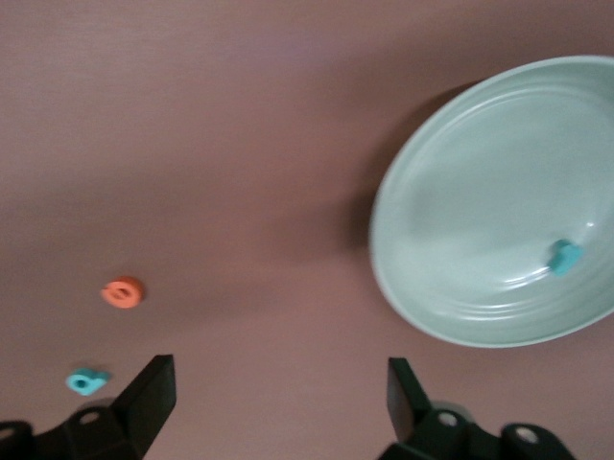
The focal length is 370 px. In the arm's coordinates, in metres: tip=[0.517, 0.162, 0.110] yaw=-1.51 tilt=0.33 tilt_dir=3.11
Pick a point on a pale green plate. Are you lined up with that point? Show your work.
Pale green plate: pixel (504, 176)
Where the gripper would land: (297, 245)
Offset right in the image ≈ 0.134 m
Offset up in the image ≈ 0.053 m
Image right, in the arm's axes = (cos(yaw), sin(yaw)) = (cos(-1.51), sin(-1.51)) = (0.061, -0.998)
Image up, in the arm's axes = (-sin(yaw), cos(yaw)) = (0.998, 0.061)
Move = offset right × image right + offset up × image up = 0.134 × (0.061, -0.998) + 0.053 × (0.998, 0.061) = (0.061, -0.130) m
New position = tip + move = (0.517, 0.162) + (0.061, -0.130) = (0.578, 0.032) m
Length of the move = √(0.061² + (-0.130)²) = 0.144 m
Lined up (within 0.02 m)? 0.144 ≥ 0.02, so no
